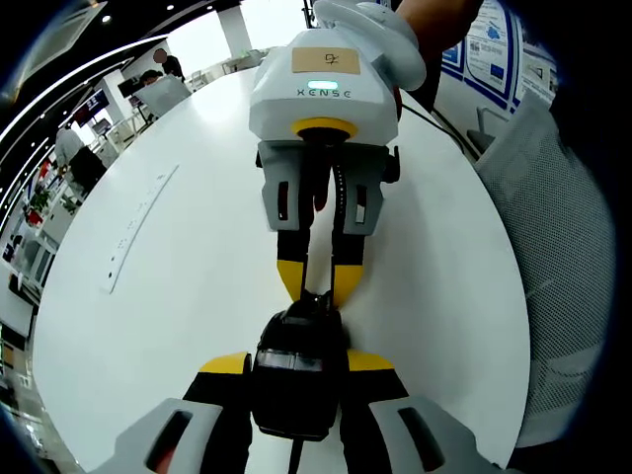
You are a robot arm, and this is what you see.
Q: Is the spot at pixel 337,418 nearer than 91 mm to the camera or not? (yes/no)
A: no
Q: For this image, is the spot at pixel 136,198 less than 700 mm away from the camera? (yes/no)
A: yes
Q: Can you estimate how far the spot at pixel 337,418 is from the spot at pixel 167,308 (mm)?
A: About 208 mm apart.
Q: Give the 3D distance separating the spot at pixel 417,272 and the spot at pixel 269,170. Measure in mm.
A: Close to 160 mm.
